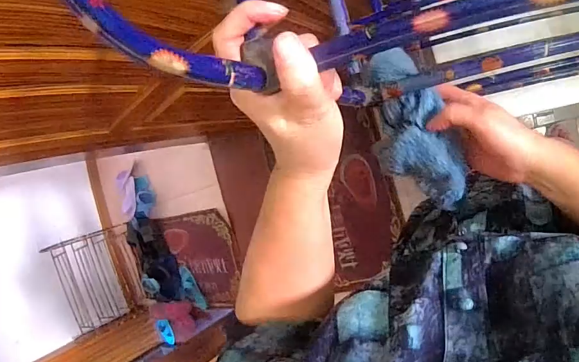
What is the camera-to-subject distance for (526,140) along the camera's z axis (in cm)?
29.6

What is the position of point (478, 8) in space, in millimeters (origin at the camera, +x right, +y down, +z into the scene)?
(84, -82, 157)

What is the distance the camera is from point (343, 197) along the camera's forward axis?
1.594 metres

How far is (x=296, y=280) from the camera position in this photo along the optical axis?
329 mm

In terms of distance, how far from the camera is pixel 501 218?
39.0cm

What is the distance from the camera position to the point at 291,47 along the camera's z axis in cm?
19.5

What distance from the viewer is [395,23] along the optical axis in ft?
0.591

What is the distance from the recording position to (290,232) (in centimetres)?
30.5

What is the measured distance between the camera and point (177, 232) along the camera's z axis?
6.887ft

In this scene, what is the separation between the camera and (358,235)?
1597mm
